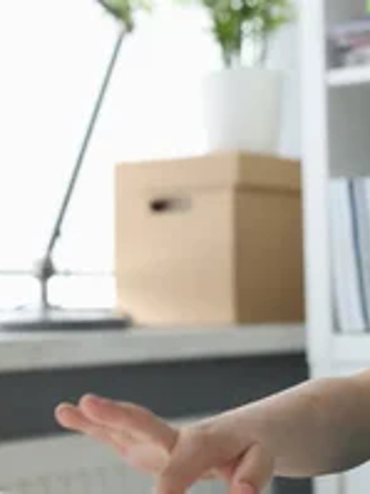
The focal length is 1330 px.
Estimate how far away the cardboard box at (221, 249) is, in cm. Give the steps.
Opposite edges: (113, 239), (302, 239)
True span ≈ 30.1 cm
Span in pixels = 302 − 113 = 189 px
Distance from the camera = focal length × true span ÷ span in pixels = 1330 × 30.1 ÷ 189 = 211.8 cm
